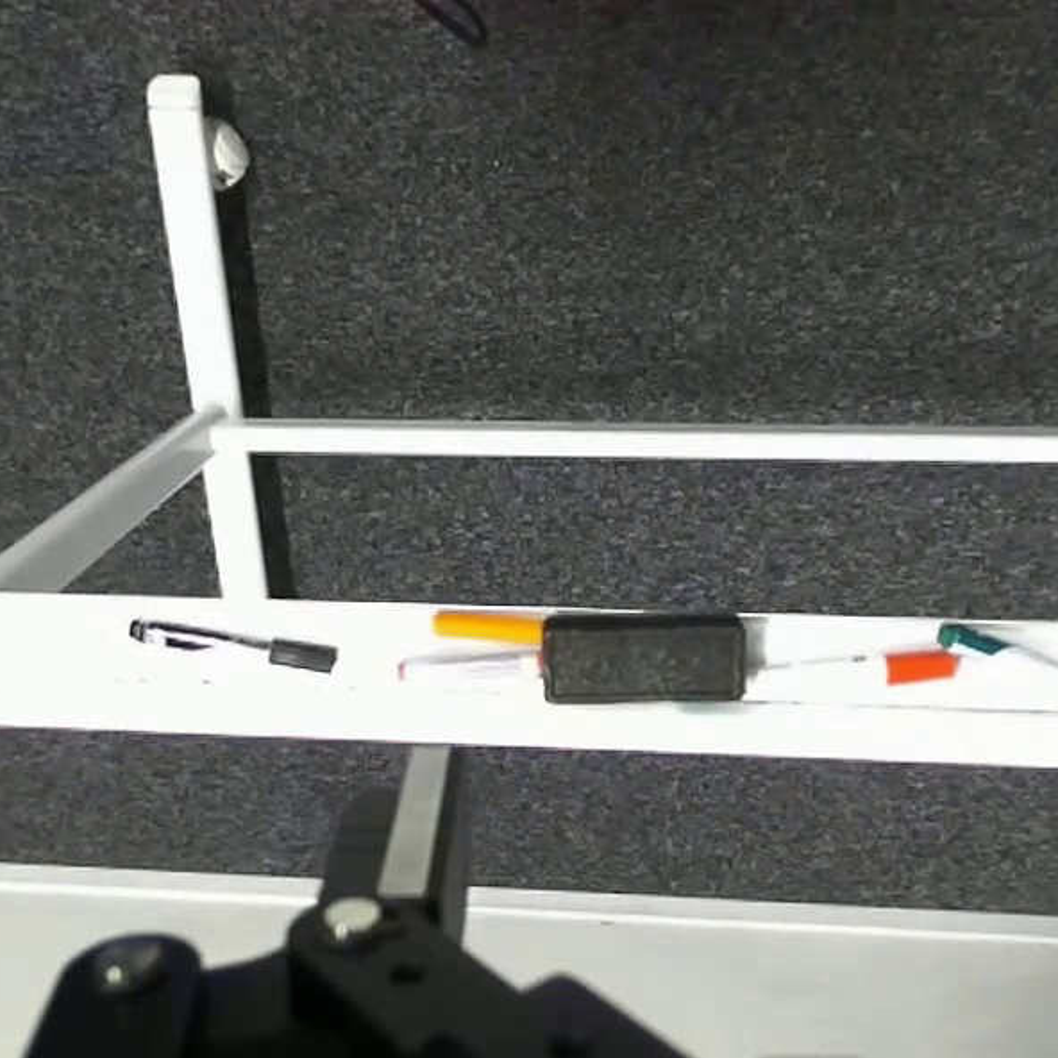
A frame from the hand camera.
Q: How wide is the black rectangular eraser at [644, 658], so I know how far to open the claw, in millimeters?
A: About 57 millimeters
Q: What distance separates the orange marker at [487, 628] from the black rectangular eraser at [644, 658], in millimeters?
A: About 104 millimeters
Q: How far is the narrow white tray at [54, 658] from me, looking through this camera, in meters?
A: About 0.833 meters
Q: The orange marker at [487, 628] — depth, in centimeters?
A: About 78.7 centimeters
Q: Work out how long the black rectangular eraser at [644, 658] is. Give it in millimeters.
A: About 132 millimeters
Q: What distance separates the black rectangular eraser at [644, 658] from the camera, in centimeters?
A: About 76.6 centimeters
